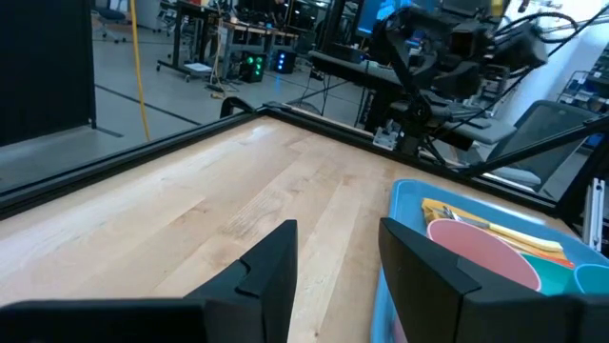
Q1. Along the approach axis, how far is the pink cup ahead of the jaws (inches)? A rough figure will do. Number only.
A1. 6

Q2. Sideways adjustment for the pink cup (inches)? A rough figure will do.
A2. right: 5

